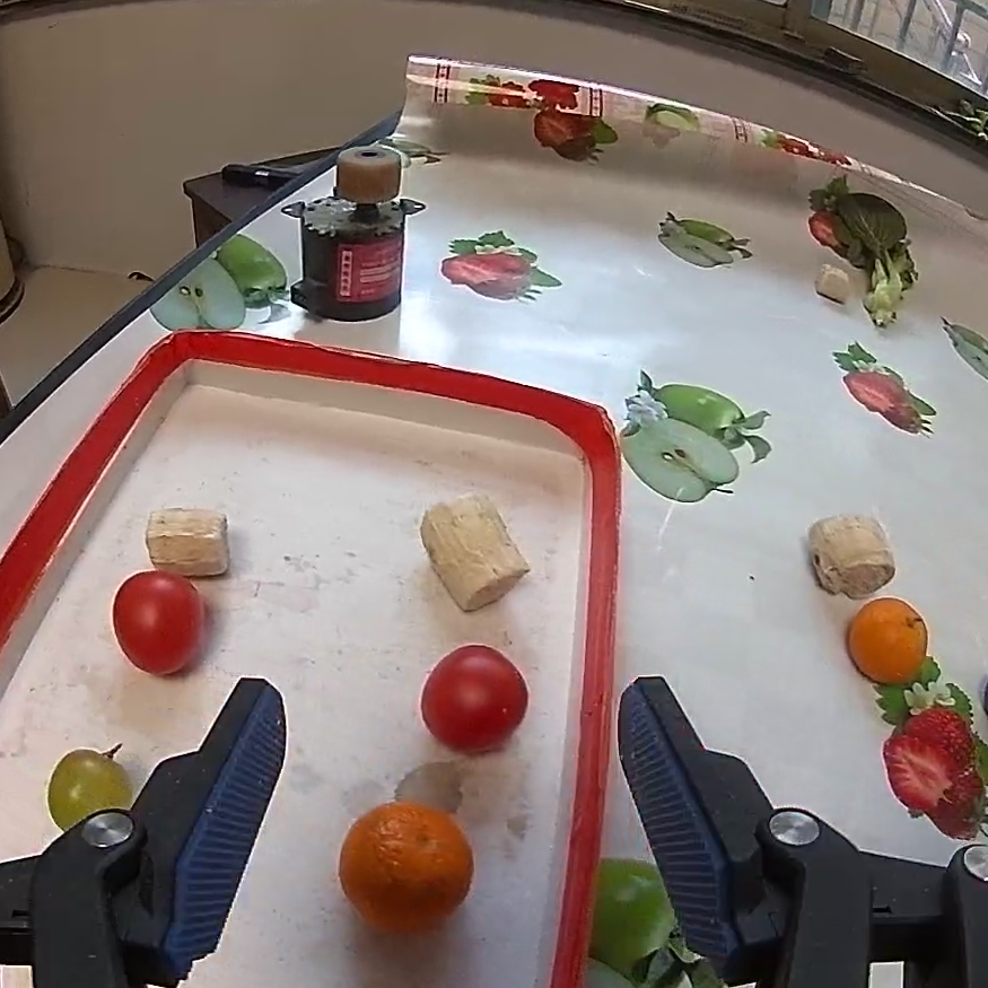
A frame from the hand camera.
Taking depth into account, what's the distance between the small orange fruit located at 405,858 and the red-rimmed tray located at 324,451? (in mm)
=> 181 millimetres
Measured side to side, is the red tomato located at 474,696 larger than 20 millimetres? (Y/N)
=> Y
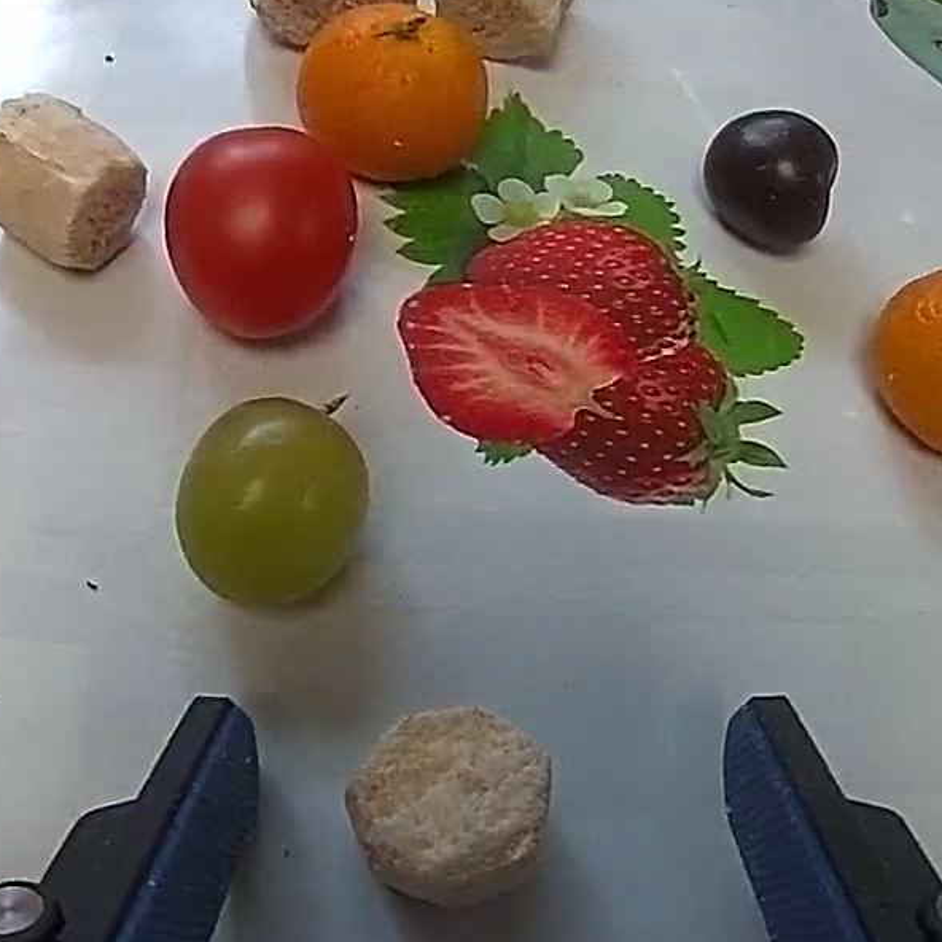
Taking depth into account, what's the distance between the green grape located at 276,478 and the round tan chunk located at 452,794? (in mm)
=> 45 millimetres
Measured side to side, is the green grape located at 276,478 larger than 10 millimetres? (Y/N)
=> Y
